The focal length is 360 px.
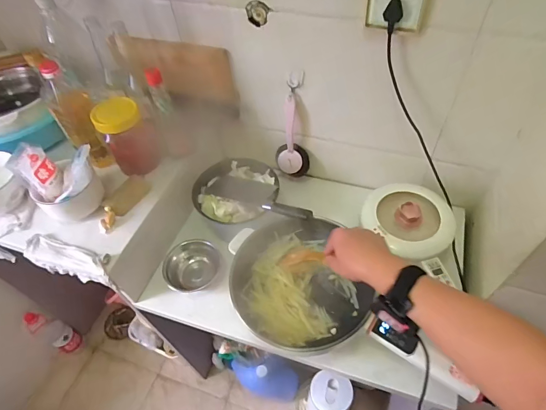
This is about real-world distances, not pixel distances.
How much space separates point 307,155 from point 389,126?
0.243 meters

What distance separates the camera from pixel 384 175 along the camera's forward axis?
2.993 feet

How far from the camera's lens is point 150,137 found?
0.853 metres

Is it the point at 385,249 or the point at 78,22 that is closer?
the point at 385,249

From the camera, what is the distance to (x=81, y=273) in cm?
75.5

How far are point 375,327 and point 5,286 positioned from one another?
4.251ft

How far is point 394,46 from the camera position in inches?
26.34

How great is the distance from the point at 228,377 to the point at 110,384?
0.471m

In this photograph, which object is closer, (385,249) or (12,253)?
(385,249)

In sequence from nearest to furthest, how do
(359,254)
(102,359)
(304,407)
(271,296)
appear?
1. (359,254)
2. (271,296)
3. (304,407)
4. (102,359)

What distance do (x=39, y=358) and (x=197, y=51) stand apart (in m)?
1.360

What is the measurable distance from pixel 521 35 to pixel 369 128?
13.09 inches

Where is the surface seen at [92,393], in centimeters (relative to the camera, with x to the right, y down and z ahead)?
(-70.1, 73.3, 142.8)

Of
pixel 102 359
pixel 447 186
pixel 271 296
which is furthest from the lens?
pixel 102 359

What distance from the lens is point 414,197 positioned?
815 mm

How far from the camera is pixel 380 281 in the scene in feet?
1.595

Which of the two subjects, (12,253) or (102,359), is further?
(102,359)

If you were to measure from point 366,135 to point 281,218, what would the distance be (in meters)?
0.280

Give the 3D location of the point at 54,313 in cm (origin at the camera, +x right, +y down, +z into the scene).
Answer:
(-85.8, 42.4, 145.0)

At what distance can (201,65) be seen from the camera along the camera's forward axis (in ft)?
2.578

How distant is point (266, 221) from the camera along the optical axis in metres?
0.807

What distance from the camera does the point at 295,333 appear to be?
68.9 centimetres

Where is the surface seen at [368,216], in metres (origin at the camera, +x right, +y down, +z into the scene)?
(0.211, 0.026, 0.788)
